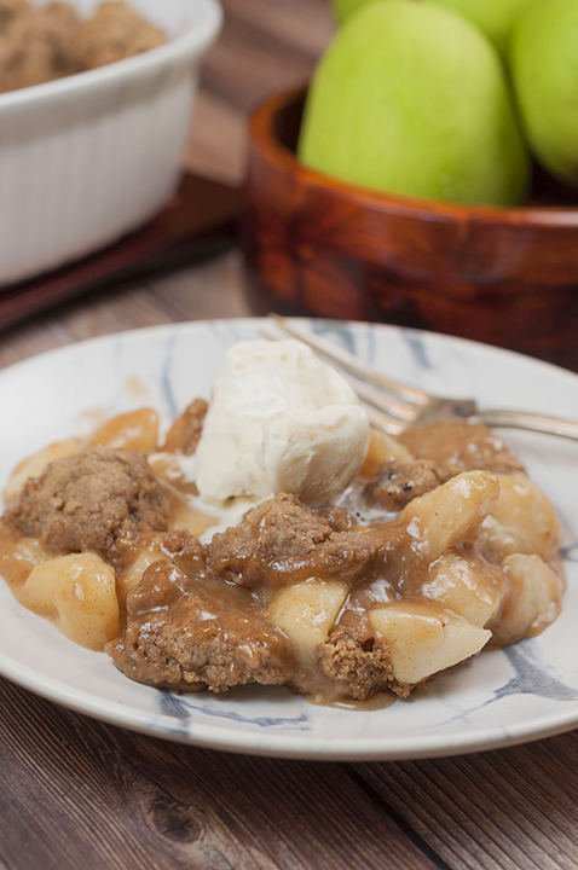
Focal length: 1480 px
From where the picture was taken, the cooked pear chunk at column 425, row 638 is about 37 cm away.
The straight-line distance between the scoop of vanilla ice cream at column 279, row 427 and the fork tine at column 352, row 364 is 10 cm.
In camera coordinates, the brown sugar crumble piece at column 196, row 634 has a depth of 37 cm.
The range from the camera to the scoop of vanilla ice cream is 41 cm.
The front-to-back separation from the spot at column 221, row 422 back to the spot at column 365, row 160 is 12 cm.
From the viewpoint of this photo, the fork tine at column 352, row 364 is 50 cm away.
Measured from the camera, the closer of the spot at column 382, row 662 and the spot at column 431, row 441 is the spot at column 382, row 662.
